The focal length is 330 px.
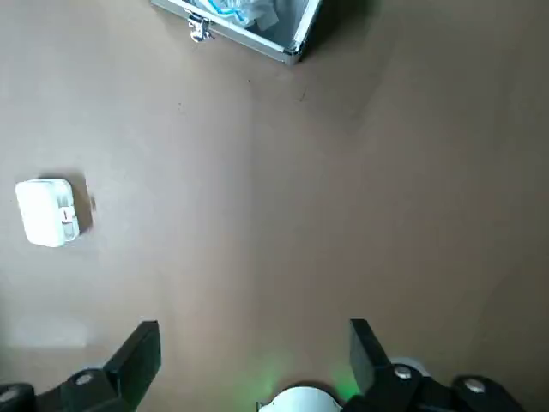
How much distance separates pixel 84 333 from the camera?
66.1cm

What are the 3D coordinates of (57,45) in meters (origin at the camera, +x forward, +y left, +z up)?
(0.505, 0.334, 0.249)

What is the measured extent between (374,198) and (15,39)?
0.614 metres

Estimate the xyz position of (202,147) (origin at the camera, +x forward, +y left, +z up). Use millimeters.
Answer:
(540, 120, 98)

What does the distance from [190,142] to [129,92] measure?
121 millimetres

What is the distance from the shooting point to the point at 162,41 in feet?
1.629

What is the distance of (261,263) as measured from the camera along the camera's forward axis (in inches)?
23.46

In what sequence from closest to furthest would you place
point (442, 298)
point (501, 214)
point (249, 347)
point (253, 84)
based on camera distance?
1. point (253, 84)
2. point (501, 214)
3. point (442, 298)
4. point (249, 347)

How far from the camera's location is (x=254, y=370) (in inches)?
26.24

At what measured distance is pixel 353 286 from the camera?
1.969 ft

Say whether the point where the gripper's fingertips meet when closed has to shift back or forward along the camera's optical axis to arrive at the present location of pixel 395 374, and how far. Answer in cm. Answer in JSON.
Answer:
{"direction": "back", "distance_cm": 6.1}

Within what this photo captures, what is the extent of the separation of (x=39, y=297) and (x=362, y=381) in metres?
0.726

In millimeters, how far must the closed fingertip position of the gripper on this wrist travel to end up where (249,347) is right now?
543

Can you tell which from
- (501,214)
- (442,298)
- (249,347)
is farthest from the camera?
(249,347)

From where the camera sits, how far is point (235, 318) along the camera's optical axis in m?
0.632

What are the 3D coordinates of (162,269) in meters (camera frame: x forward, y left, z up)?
(0.609, 0.208, -0.113)

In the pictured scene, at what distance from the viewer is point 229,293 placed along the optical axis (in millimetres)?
617

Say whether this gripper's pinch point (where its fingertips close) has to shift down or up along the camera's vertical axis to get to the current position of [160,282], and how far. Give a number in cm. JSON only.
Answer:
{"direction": "down", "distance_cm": 8.6}

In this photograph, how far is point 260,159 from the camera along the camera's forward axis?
541 millimetres

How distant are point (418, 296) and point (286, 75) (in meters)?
0.446

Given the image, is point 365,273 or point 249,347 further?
point 249,347

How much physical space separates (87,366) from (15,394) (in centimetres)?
73.0

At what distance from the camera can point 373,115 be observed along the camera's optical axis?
0.512m

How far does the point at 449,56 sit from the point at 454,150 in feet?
0.461

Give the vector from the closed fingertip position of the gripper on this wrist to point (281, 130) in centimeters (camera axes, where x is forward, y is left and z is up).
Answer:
(37.0, -1.8, 17.6)

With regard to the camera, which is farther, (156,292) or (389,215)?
(156,292)

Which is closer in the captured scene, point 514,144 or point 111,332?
point 514,144
